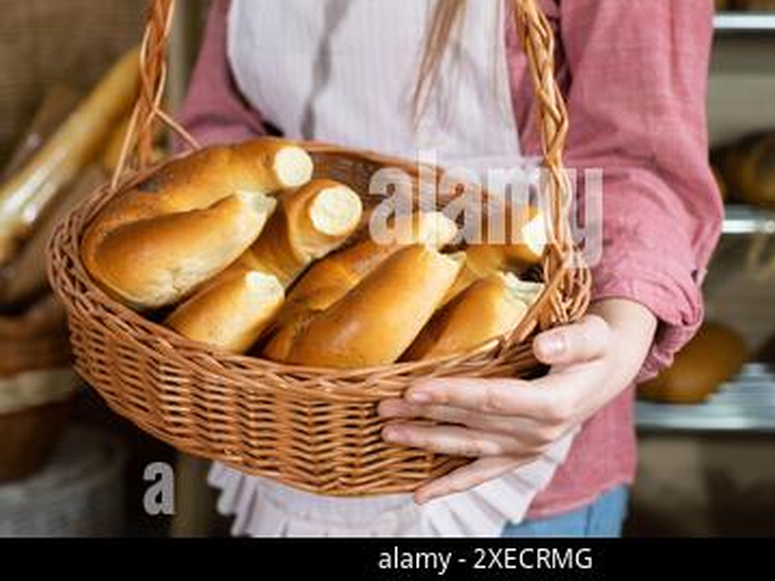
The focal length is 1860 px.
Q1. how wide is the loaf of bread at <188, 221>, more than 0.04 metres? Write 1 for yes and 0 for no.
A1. 1

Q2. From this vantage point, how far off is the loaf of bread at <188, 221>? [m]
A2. 1.27

